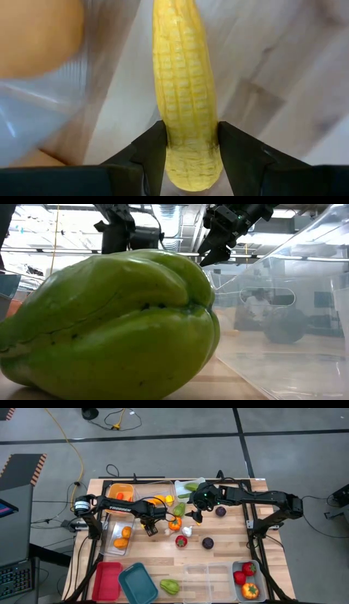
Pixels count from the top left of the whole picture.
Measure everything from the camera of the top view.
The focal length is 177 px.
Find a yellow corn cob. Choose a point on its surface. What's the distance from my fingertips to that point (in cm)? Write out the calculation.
Where the fingertips would meet: pixel (192, 130), depth ≈ 11.0 cm
Yellow corn cob: pixel (185, 82), depth ≈ 9.3 cm
Ahead = object depth - fingertip depth = 9.3 - 11.0 = -1.7 cm
Right of the fingertips ≈ -0.5 cm
Down from the fingertips ≈ -2.9 cm
Distance = √(ahead² + right² + down²) = √((-1.7)² + (-0.5)² + (-2.9)²) = 3.4 cm
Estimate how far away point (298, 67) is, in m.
0.127
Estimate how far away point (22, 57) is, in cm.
10.5
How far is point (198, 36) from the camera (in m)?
0.091
